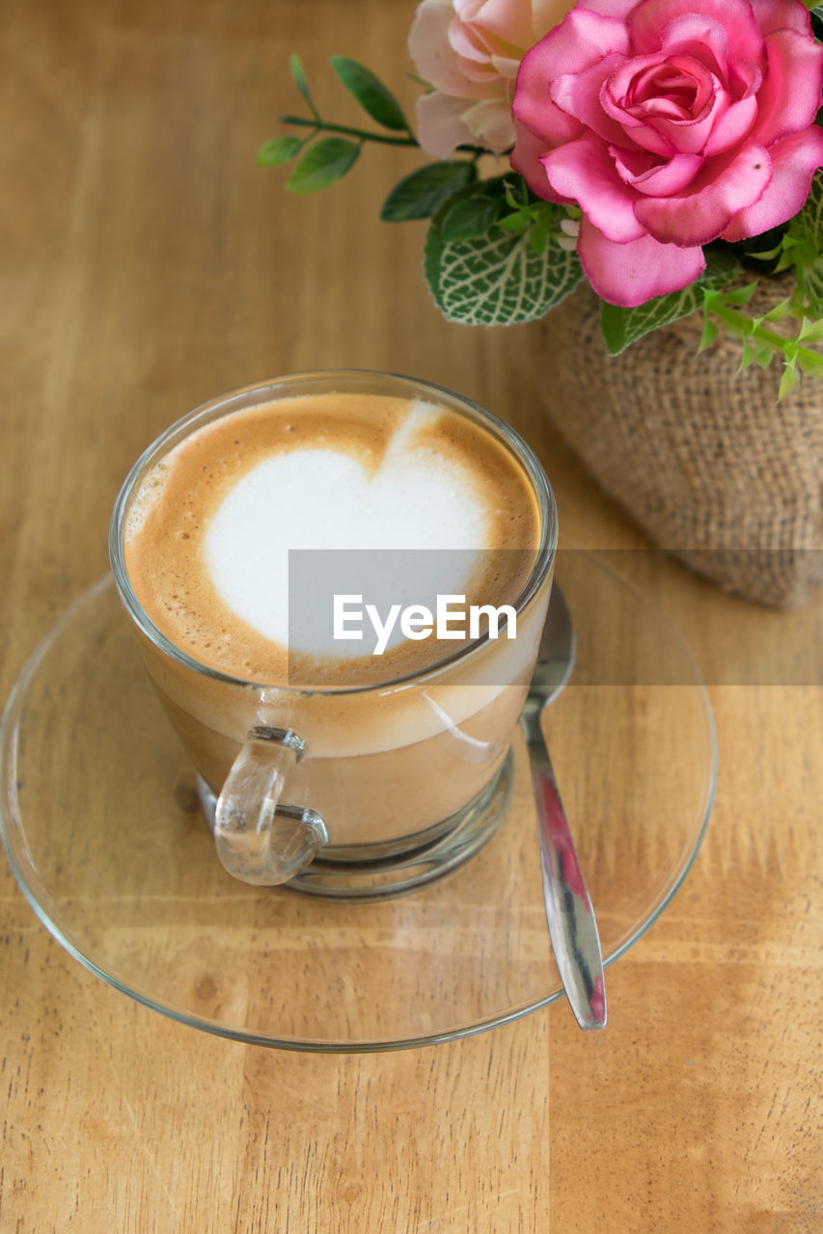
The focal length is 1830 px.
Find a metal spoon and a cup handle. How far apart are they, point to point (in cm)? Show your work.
Metal spoon: at (558, 834), depth ≈ 39.8 cm
Cup handle: at (260, 814), depth ≈ 33.9 cm
Offset in the image plane ≈ 6.1 cm
Depth offset = 39.8 - 33.9 = 5.9 cm
Straight-line distance = √(offset in the image plane² + depth offset²) = √(6.1² + 5.9²) = 8.5 cm
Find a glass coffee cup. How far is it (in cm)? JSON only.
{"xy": [343, 722], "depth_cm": 34.7}
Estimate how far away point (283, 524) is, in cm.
38.2
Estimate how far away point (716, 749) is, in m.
0.42
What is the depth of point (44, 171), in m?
0.58
